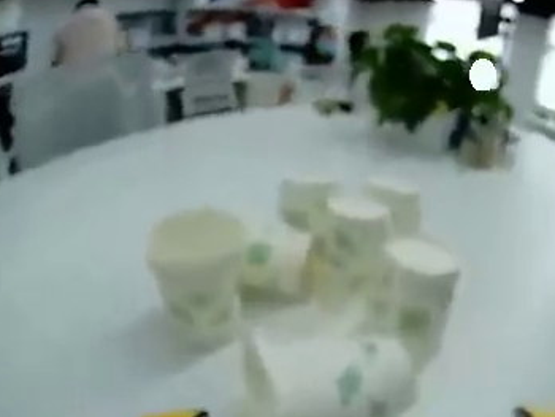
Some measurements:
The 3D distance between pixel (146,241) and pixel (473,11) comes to five thousand seven hundred forty-one millimetres.
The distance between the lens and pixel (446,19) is four thousand four hundred twenty millimetres.
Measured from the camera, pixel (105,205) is four hundred eighty-six millimetres away.
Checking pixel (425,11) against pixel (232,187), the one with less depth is pixel (232,187).
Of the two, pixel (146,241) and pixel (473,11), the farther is pixel (473,11).
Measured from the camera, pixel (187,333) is two hundred twenty-eight millimetres away.
